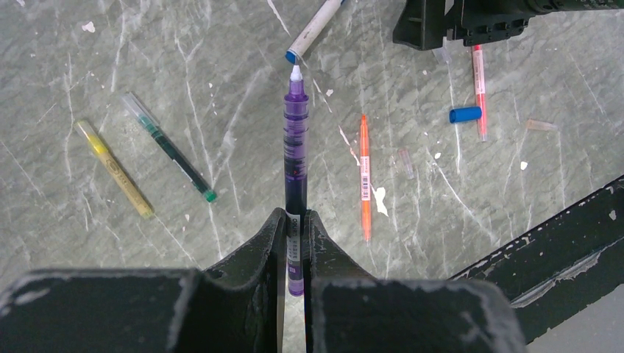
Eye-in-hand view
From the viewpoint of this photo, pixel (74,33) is 326 mm away.
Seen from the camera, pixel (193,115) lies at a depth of 339 mm.
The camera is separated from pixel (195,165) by 342 mm.
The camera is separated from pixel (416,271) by 366 mm.
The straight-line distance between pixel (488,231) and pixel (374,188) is 147 mm.
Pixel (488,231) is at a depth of 370 mm.
